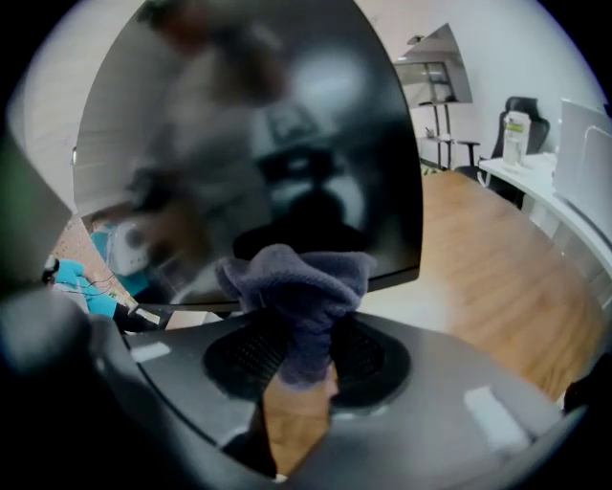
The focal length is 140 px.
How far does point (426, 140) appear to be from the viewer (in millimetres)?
1623

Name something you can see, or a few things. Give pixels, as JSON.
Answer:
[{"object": "bunched purple-grey cloth", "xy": [296, 282]}, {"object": "screen", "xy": [257, 144]}]

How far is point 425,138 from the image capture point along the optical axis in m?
1.614
